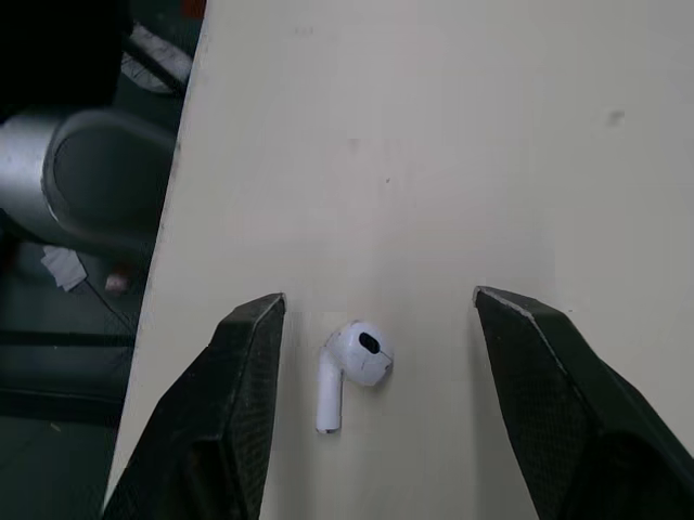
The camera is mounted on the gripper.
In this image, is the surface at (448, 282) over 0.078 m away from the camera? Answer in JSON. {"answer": true}
